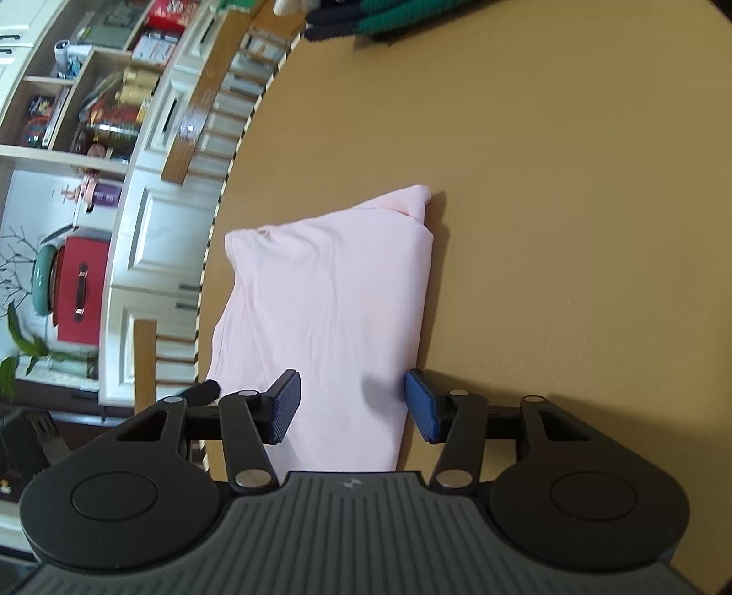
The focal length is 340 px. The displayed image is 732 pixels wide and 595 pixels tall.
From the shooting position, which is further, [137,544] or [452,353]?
[452,353]

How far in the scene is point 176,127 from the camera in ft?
3.481

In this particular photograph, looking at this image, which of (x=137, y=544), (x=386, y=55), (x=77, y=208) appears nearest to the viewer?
(x=137, y=544)

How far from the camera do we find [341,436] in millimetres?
169

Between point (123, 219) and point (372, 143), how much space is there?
47.09 inches

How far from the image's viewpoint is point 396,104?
207 mm

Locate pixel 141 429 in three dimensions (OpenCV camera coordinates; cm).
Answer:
(-5.4, 3.0, 6.8)

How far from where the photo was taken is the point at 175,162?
0.734 meters

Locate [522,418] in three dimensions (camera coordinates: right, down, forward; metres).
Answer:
(0.043, 0.030, 0.080)

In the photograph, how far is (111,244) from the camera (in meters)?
1.004

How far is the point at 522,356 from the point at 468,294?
3.9 centimetres

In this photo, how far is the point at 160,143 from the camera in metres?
1.036

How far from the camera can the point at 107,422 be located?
4.761 feet

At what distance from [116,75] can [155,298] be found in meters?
0.990

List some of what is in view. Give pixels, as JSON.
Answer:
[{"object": "pink garment", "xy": [330, 311]}]

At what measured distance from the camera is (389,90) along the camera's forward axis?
21.7 centimetres

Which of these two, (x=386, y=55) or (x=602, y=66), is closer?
(x=602, y=66)

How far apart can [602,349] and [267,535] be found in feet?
0.383
